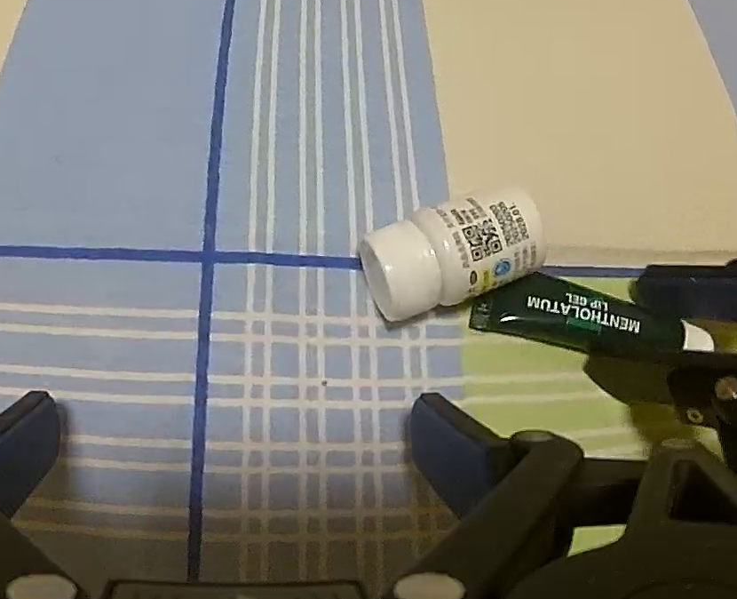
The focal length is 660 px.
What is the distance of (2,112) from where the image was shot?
17.8cm

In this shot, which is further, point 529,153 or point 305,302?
point 529,153

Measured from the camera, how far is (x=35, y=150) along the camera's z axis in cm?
17.7

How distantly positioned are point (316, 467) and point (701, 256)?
0.501ft

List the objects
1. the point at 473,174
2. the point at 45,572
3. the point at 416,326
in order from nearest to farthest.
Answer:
the point at 45,572, the point at 416,326, the point at 473,174

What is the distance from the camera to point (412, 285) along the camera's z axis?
16.8 cm

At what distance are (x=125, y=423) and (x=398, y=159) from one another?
0.367 feet

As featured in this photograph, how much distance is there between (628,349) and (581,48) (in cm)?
12.6

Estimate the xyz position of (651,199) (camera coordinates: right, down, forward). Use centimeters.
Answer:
(10.2, -3.3, 22.0)

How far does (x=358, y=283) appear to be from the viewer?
185 millimetres

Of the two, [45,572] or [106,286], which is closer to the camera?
[45,572]

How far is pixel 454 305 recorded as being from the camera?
0.189 m

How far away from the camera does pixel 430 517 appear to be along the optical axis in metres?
0.166

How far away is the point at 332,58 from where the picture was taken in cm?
21.2

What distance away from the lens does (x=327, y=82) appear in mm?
207

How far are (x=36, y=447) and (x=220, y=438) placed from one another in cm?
5.0

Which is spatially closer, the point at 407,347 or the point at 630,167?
the point at 407,347

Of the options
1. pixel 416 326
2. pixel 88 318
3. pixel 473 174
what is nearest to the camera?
pixel 88 318

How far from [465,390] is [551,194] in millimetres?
74

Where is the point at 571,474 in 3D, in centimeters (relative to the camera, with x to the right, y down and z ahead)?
(3.2, 2.7, 9.6)

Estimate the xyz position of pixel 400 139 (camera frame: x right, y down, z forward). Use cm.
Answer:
(1.1, -5.0, 20.5)

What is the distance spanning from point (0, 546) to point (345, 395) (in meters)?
0.115

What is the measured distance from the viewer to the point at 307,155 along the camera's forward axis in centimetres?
19.6
